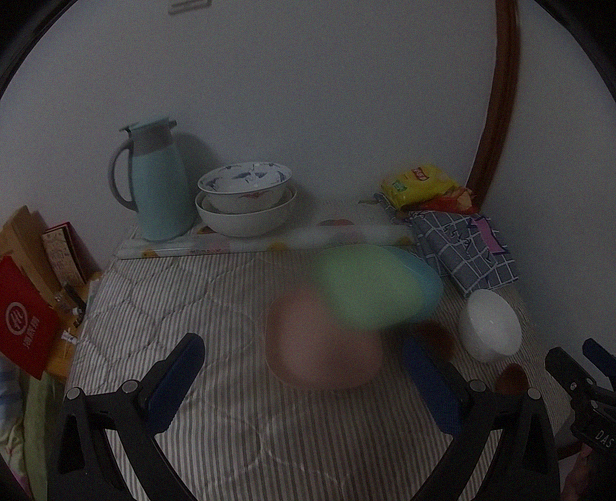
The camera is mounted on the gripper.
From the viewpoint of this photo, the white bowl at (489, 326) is 293 mm away.
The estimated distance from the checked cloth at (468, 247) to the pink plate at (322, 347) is 370 mm.
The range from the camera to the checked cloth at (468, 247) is 408 mm.
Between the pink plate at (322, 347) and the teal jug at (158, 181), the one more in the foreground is the pink plate.
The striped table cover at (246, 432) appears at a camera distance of 212 mm.
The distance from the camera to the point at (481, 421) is 46 mm.
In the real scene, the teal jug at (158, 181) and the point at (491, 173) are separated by 858 mm, point to point.
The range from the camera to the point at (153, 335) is 282 mm.
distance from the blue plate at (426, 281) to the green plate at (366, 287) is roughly 129 mm
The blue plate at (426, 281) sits 369 mm from the camera.
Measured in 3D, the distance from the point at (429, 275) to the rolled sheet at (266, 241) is 291 mm.
